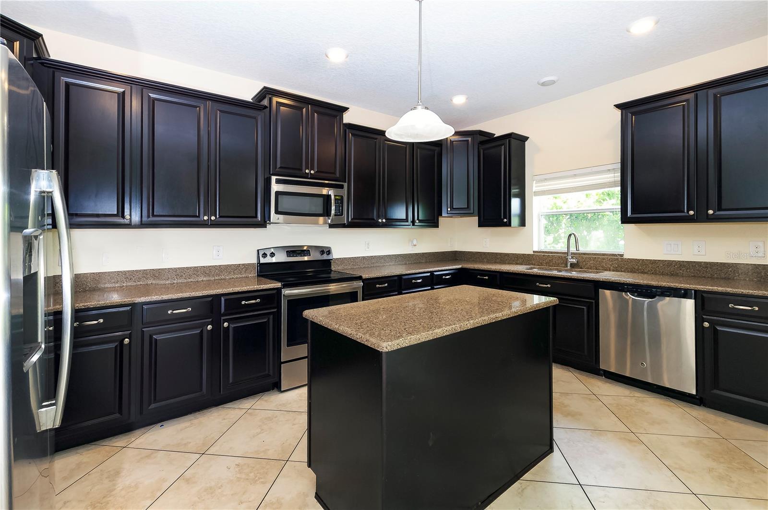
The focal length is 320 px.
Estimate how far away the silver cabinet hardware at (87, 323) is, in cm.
193.6
